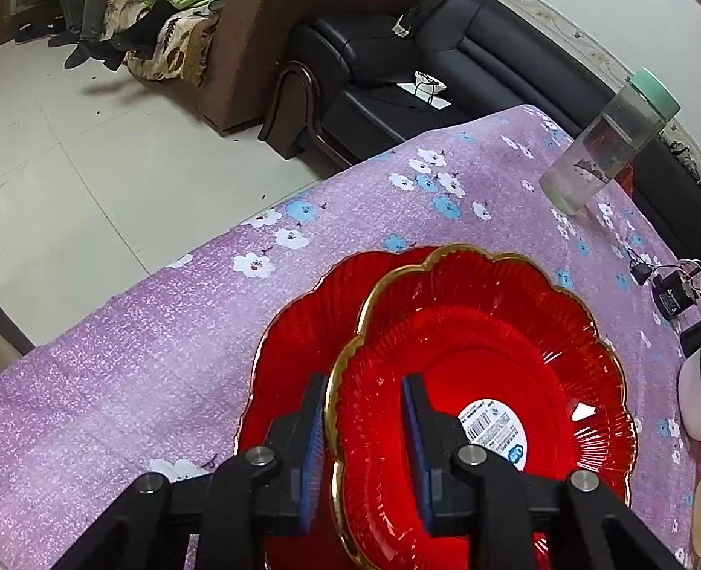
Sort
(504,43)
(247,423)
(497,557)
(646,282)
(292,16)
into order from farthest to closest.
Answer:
(504,43)
(292,16)
(646,282)
(247,423)
(497,557)

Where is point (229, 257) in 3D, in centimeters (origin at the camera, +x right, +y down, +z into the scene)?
(-6.5, -1.5, 19.1)

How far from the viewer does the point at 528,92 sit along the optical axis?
3.928 feet

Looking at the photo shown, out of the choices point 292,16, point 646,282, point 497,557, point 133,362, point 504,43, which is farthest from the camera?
point 504,43

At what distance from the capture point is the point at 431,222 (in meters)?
0.27

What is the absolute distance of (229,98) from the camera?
1.17 m

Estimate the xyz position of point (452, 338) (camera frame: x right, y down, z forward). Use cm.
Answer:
(4.6, 2.4, 16.0)

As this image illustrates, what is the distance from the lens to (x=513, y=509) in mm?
59

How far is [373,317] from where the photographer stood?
0.428 ft

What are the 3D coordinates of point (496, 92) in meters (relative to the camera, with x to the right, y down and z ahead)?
(0.560, -0.750, 1.224)

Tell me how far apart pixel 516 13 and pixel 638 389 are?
1630 millimetres

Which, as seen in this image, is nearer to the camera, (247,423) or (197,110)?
(247,423)

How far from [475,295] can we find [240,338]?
0.11m

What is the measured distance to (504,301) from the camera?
0.17 metres

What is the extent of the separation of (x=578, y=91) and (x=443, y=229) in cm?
137.3

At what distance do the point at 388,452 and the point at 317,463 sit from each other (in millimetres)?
43

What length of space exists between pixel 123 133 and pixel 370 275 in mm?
1481

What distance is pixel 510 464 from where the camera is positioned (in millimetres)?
73

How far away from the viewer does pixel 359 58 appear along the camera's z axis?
1040 mm

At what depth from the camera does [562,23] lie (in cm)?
112.5

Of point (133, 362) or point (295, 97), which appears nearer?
point (133, 362)

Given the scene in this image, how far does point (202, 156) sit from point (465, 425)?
1372 mm

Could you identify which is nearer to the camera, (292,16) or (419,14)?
(292,16)
